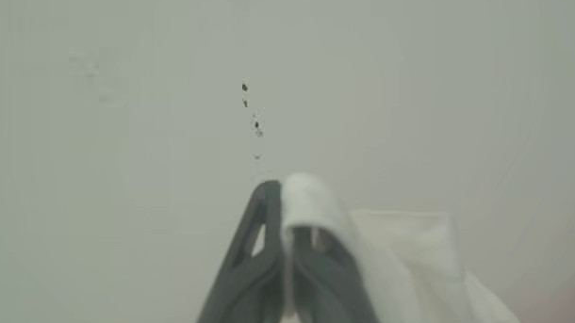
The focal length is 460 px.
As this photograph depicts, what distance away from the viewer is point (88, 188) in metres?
0.349

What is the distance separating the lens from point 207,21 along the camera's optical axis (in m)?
0.356

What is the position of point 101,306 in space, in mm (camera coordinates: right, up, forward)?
(-141, -111, 354)

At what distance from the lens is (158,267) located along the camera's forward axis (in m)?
0.368

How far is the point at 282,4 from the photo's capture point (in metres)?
0.365

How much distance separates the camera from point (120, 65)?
0.360 metres

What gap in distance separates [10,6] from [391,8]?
30.2 centimetres

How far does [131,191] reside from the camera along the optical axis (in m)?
0.356

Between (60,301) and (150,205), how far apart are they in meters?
0.094

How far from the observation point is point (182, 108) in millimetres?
357

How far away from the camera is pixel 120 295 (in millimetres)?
359

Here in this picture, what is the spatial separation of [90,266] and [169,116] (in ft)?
0.418

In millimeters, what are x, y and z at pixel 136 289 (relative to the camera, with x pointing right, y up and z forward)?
(-117, -100, 364)

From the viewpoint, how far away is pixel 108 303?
14.03 inches

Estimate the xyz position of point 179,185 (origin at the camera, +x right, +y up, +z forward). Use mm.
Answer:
(-84, -19, 368)
